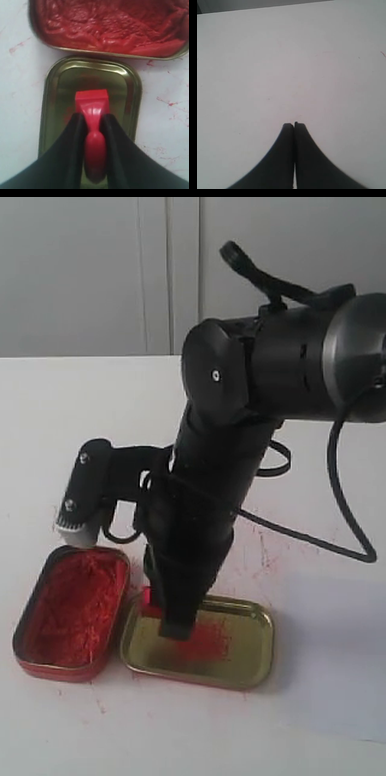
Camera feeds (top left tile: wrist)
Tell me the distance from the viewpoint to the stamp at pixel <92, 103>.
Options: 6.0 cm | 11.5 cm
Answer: 11.5 cm
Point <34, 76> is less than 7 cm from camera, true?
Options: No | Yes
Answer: No
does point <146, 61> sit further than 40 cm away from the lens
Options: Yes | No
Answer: No
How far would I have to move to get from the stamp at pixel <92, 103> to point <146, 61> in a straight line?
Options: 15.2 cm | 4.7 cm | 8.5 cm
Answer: 8.5 cm
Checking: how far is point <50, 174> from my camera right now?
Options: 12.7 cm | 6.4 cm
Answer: 6.4 cm
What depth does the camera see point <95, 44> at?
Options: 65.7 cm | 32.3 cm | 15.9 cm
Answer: 15.9 cm
